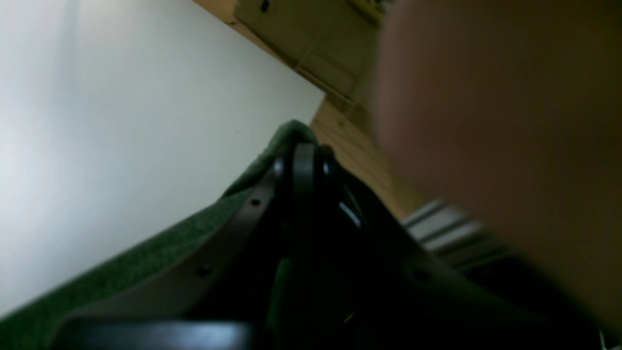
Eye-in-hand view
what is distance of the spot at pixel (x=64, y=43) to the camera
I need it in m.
The camera is 0.366 m from the spot at pixel (x=64, y=43).
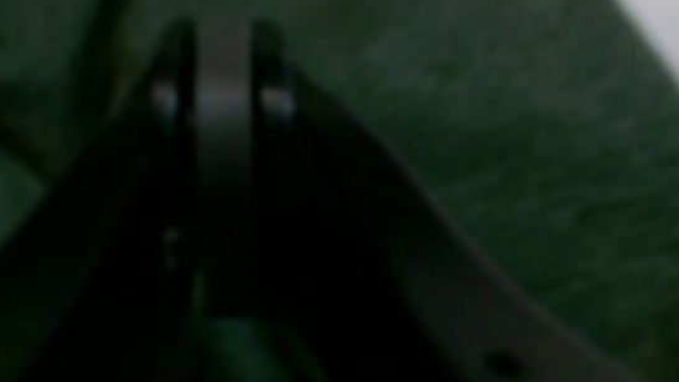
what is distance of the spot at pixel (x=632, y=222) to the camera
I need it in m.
The camera is 0.165 m from the spot at pixel (x=632, y=222).
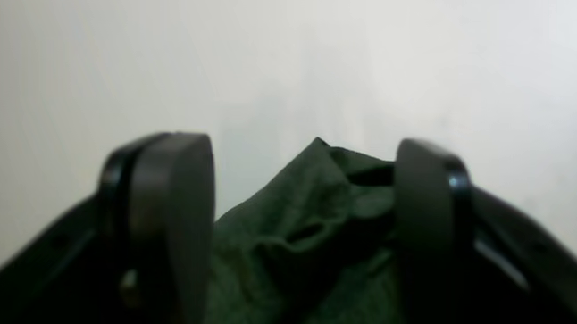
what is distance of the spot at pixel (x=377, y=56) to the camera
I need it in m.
The camera is 0.279 m from the spot at pixel (x=377, y=56).
